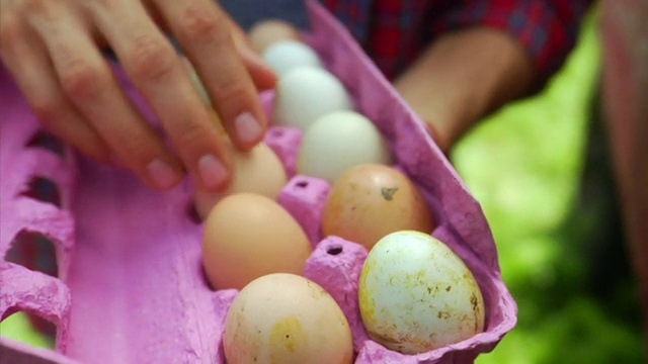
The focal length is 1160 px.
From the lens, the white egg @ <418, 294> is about 43.7 cm away.
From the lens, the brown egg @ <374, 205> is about 48.3 cm away.
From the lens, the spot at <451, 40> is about 70.9 cm away.
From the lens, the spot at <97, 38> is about 53.4 cm away.
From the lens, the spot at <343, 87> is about 59.4 cm away.
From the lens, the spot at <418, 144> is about 50.0 cm away.
